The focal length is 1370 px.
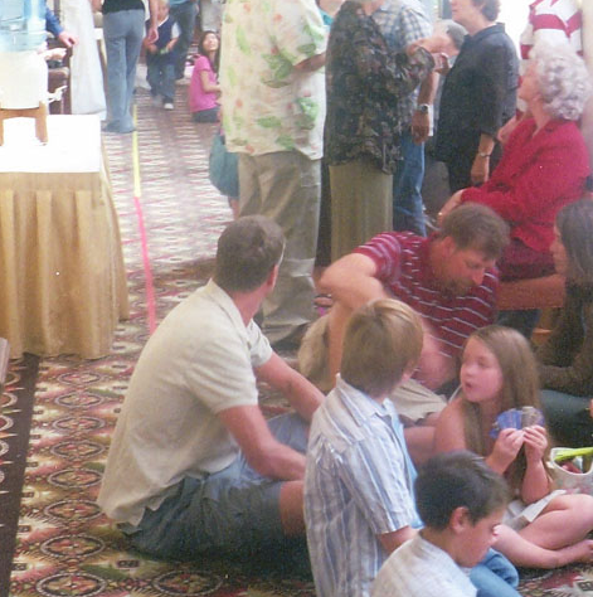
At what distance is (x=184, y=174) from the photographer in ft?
30.3

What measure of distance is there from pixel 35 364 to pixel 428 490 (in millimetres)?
3012

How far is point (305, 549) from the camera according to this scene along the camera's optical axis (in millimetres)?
3600

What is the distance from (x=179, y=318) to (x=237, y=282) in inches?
7.0

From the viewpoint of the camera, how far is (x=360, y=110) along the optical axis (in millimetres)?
5408

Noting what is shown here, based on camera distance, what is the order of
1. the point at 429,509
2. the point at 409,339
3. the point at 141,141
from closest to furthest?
1. the point at 429,509
2. the point at 409,339
3. the point at 141,141

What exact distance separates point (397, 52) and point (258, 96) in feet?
1.91

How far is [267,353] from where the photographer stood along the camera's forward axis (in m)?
3.82

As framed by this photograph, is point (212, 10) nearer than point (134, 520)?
No

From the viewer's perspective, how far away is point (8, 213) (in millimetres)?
5132

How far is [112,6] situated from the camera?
33.6ft

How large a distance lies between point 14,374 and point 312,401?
1.71 m

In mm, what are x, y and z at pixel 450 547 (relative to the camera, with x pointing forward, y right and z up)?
(2524, 282, -456)

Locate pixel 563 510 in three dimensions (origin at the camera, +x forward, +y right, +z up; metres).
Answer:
(3.64, 0.71, -0.56)

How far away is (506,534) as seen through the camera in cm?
354

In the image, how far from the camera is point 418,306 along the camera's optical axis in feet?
13.7

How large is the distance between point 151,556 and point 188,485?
24 cm

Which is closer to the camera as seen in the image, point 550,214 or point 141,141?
point 550,214

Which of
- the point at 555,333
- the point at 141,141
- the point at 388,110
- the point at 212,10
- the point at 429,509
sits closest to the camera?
the point at 429,509

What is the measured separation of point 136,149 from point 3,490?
6.16 m

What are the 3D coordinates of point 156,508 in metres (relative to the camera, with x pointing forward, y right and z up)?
(3.64, -0.37, -0.55)

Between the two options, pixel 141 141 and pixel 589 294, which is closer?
pixel 589 294

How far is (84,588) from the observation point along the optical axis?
3527 mm
